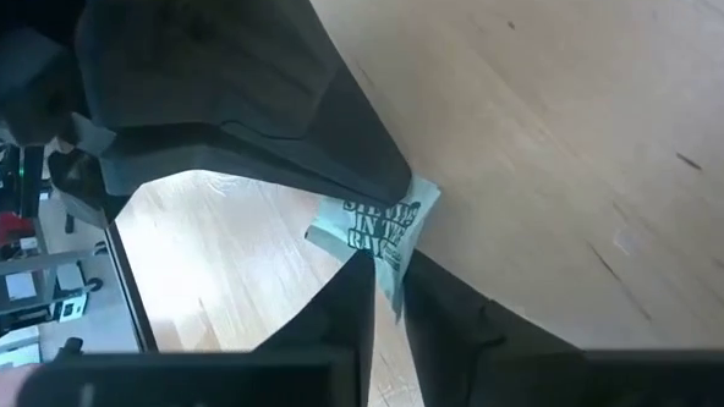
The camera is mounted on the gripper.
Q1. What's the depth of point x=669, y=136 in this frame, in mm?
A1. roughly 70mm

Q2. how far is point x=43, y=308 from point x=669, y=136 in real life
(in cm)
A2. roughly 327.7cm

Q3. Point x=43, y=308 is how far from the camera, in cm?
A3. roughly 248.7cm

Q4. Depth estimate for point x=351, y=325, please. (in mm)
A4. roughly 63mm

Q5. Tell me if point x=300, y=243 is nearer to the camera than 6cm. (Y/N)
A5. N

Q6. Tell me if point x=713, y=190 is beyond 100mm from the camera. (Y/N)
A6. N

